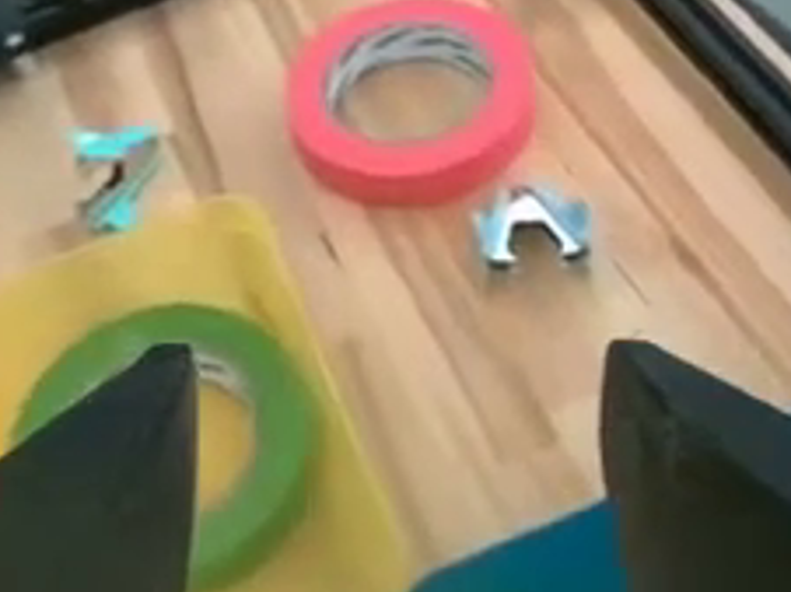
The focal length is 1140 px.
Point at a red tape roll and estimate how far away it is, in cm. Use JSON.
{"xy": [418, 29], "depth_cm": 57.9}
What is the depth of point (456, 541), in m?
0.433
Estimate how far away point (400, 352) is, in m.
0.488
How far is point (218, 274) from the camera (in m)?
0.505
